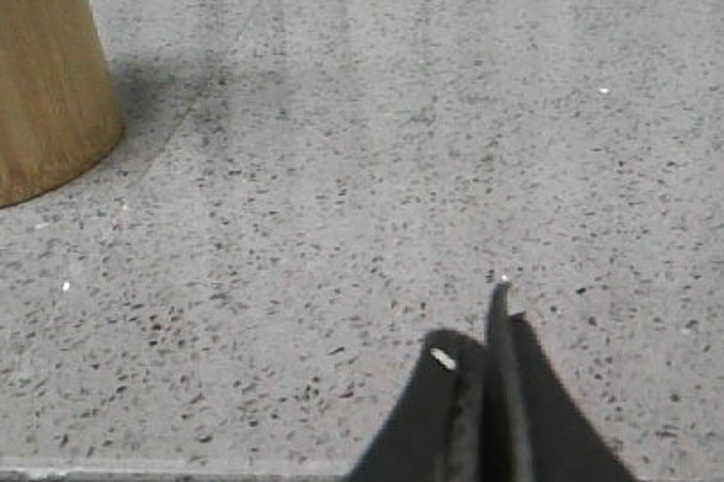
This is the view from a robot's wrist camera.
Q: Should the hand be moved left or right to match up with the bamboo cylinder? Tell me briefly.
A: Going by the photo, left.
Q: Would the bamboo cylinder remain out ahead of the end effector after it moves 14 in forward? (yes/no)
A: No
